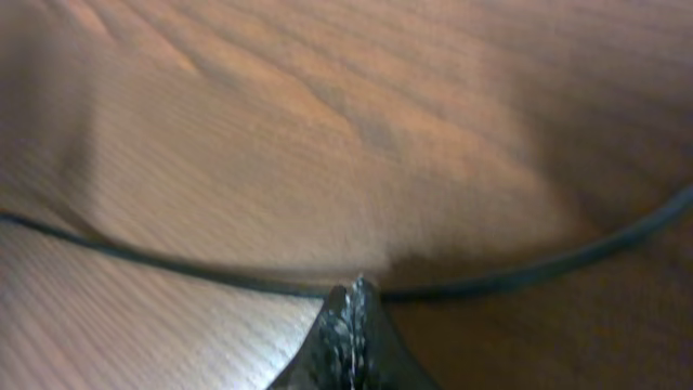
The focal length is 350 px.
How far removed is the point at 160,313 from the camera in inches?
5.40

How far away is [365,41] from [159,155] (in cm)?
10.6

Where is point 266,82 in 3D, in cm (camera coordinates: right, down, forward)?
(-3.4, -5.0, 15.8)

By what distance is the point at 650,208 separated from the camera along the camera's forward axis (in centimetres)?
10.4

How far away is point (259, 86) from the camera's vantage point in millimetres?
158

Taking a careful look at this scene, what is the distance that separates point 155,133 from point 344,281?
0.116 m

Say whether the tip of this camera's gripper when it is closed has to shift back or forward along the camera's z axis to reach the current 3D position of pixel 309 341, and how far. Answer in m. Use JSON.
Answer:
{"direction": "back", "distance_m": 0.026}

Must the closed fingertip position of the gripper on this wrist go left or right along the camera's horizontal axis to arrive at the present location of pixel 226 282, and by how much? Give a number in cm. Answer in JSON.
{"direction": "left", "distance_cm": 4.4}

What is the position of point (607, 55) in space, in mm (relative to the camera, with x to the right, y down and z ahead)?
(92, -48, 121)

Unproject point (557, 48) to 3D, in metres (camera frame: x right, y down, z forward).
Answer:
(0.078, -0.053, 0.127)

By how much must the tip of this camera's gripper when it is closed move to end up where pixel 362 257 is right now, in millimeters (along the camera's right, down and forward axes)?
(7, -13, 28)

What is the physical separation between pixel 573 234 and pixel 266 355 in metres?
0.108

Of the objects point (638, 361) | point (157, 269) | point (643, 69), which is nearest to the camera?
point (638, 361)

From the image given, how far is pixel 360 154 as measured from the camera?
5.31 inches

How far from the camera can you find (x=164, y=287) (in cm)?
14.0

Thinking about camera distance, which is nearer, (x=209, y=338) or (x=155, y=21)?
(x=209, y=338)

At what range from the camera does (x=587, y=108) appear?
0.386 feet

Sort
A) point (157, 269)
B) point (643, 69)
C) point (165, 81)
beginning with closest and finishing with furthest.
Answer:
point (643, 69), point (157, 269), point (165, 81)

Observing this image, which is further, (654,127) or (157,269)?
(157,269)

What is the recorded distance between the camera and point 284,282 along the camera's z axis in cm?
12.8

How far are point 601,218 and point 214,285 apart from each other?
134 millimetres

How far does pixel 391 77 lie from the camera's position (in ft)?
0.464

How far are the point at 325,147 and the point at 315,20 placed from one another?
0.066 m

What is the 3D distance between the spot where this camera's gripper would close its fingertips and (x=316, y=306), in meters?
0.029

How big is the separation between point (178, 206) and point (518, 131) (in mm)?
137

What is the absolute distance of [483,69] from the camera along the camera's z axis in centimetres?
13.2
